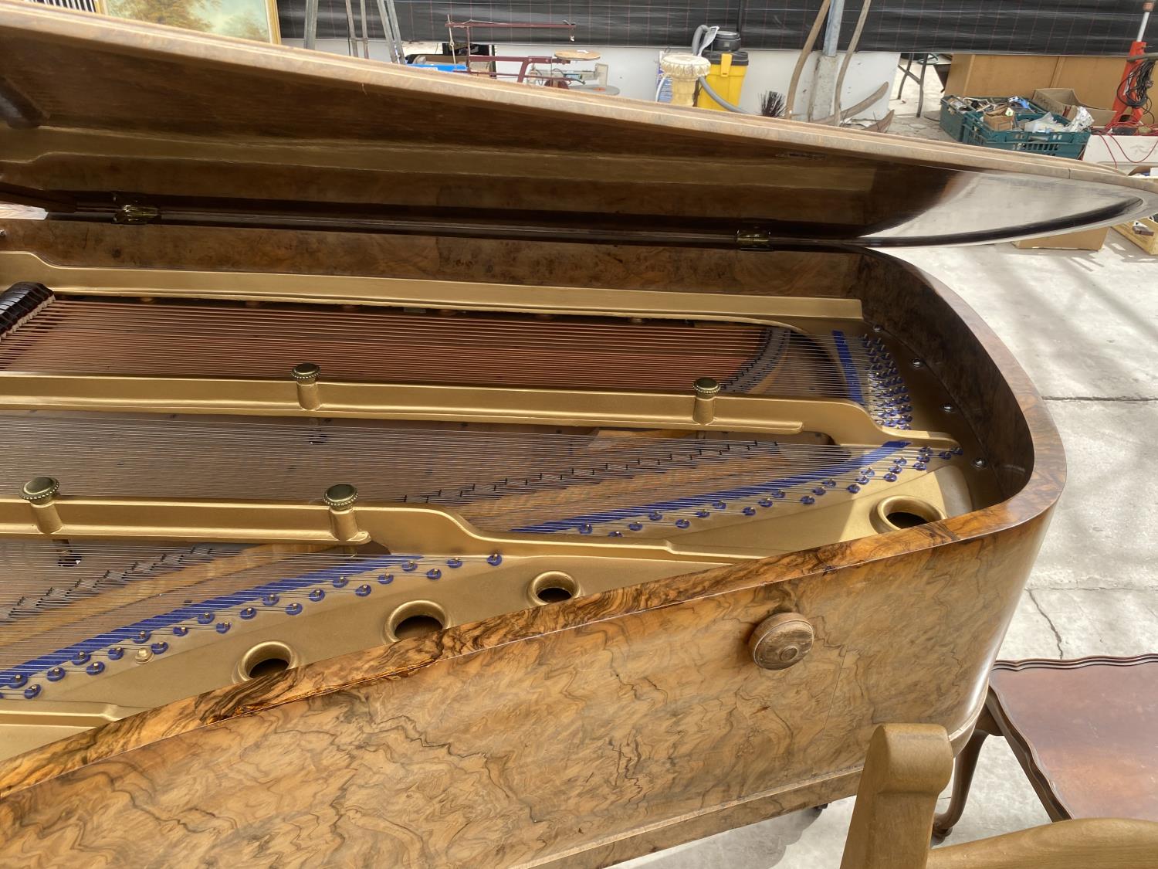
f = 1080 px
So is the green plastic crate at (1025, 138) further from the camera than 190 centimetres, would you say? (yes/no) yes
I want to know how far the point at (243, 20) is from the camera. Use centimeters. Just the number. 456
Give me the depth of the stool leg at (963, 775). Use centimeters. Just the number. 206
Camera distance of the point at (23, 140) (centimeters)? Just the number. 195
